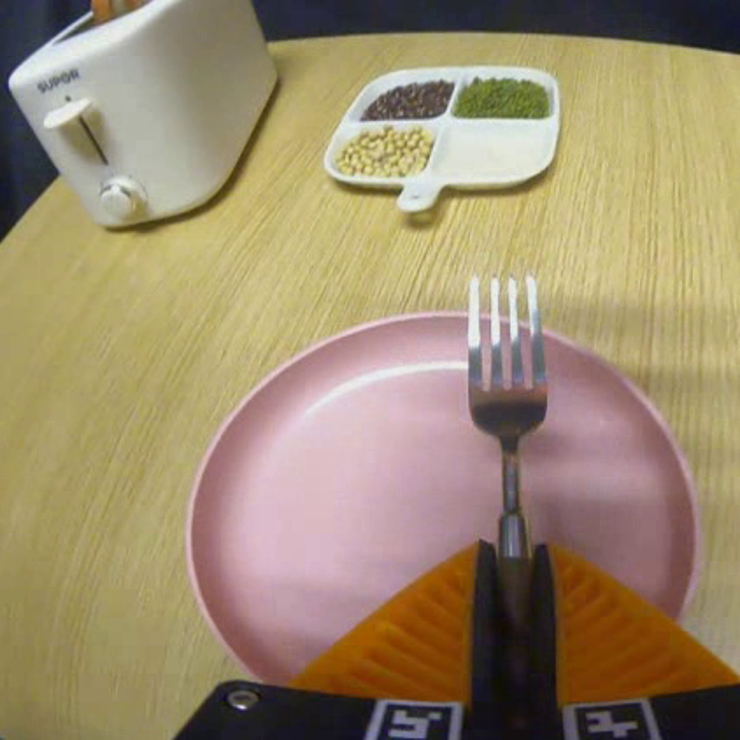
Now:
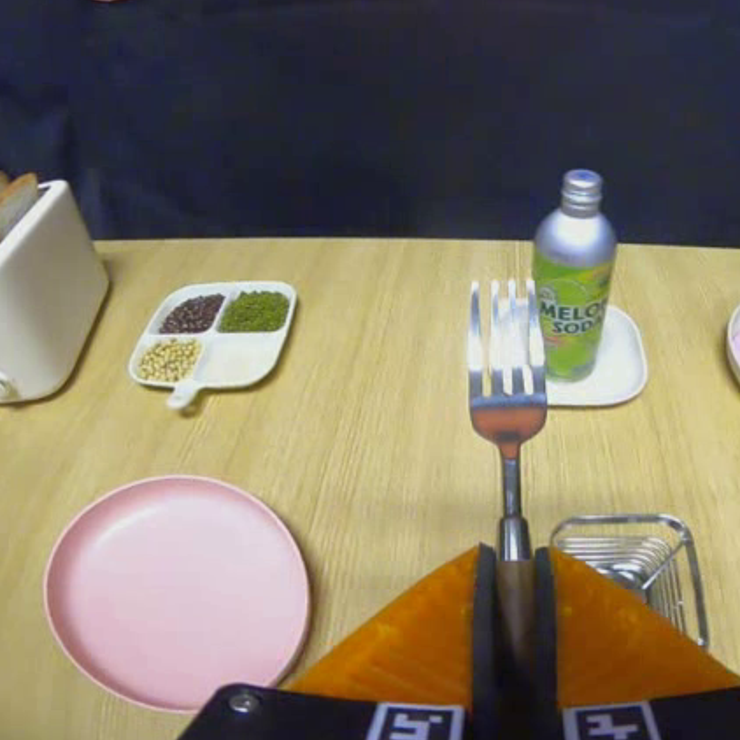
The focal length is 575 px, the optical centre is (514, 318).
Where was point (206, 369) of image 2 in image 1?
[444, 163]
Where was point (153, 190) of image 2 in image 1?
[318, 4]
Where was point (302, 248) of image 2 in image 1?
[539, 44]
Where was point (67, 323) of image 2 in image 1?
[225, 116]
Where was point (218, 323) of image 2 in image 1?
[452, 109]
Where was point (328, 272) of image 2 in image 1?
[583, 68]
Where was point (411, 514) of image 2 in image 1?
out of view
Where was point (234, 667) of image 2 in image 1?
hidden
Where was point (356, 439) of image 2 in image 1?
[687, 265]
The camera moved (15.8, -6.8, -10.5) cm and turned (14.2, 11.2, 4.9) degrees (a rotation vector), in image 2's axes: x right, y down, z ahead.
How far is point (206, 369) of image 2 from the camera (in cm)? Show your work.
Same point in image 1: (444, 163)
Lens distortion: too large to triangulate
Depth by eye ≈ 46.4 cm
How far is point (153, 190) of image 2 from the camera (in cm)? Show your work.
Same point in image 1: (318, 4)
Lens distortion: too large to triangulate
Depth by eye ≈ 77.3 cm
